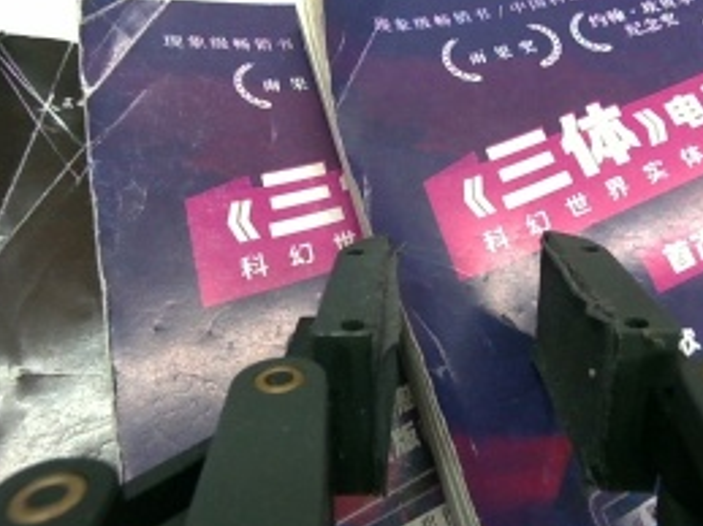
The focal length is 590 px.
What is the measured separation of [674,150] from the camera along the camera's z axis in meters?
0.12

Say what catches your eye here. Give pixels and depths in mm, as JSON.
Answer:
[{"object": "dark creased cover", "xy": [28, 269], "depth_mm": 123}]

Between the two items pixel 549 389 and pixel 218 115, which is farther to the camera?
pixel 218 115

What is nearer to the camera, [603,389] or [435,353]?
[603,389]

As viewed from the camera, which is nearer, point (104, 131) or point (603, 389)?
point (603, 389)

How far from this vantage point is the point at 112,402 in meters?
0.11

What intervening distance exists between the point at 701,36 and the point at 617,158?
0.178 feet

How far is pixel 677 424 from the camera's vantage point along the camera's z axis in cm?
6.3

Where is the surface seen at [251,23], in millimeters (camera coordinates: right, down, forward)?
(-25, -60, 148)

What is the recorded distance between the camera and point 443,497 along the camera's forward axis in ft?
0.30

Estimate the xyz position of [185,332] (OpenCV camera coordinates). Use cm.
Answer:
(-3.0, 1.2, 11.2)

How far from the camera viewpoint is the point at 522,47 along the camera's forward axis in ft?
0.45

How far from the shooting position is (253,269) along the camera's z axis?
119mm

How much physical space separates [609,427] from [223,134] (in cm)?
9.9

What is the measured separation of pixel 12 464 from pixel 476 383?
0.08 m

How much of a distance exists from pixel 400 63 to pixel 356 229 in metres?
0.04

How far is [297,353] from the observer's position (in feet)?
0.27

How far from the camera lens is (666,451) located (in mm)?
66
